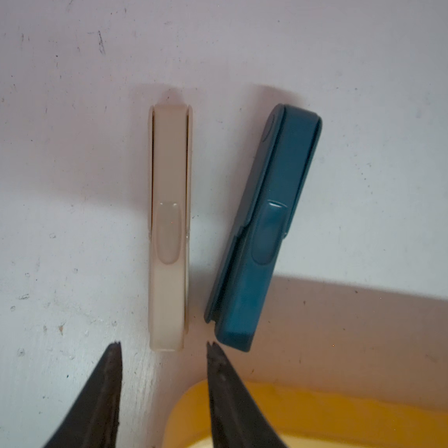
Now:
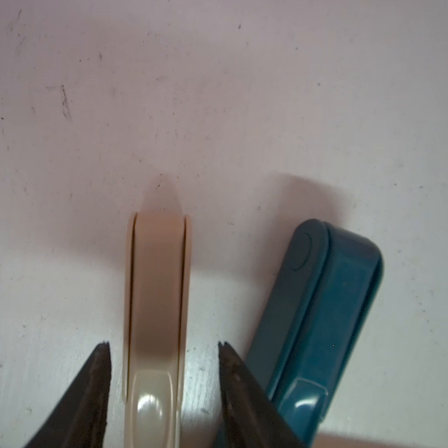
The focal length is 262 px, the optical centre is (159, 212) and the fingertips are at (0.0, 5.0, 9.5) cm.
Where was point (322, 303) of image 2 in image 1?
[281, 150]
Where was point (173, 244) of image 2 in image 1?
[181, 120]
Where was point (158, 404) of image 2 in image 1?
[173, 222]
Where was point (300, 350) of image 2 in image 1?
[267, 184]
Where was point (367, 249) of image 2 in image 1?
[310, 115]
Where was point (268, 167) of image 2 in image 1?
[245, 80]
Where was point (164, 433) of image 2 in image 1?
[177, 247]
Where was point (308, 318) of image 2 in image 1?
[272, 162]
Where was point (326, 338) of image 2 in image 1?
[285, 172]
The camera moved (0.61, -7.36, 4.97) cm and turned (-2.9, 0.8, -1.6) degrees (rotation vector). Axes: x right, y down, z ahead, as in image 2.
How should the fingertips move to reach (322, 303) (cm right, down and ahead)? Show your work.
Same point in image 1: (281, 150)
Lens distortion: small
Without the rotation = (281, 150) rotated by (2.9, -0.8, 1.6) degrees = (280, 140)
Shift in y = 140 - 303 = -163 px
Pixels from centre = 140 - 212 = -72 px
Depth = (focal length · move down - pixels from centre · move ahead) / shift = (262 · (-7.36) - (-72) · 4.97) / (-163) = (-1928.32 - (-357.84)) / (-163) = -1570.48 / (-163) = 9.6 cm
Right of the camera ≈ 6.0 cm
Down from the camera ≈ 3.1 cm
Offset = (right, down, depth) - fingertips = (6.0, 3.1, 9.6) - (0.0, 5.0, 9.5) = (6.0, -1.9, 0.1) cm
Between the fingers? no
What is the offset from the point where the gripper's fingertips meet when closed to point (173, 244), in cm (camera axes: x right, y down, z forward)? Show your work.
Same point in image 1: (181, 120)
Lens distortion: small, but non-square pixels can throw off triangulation
Estimated depth ≈ 10.6 cm
Right of the camera = (x - centre x) · depth / focal length = (173 - 159) · 10.6 / 262 = 0.6 cm
Down from the camera = (y - centre y) · depth / focal length = (244 - 212) · 10.6 / 262 = 1.3 cm
Offset = (right, down, depth) - fingertips = (0.6, 1.3, 10.6) - (0.0, 5.0, 9.5) = (0.6, -3.7, 1.1) cm
Between the fingers? no
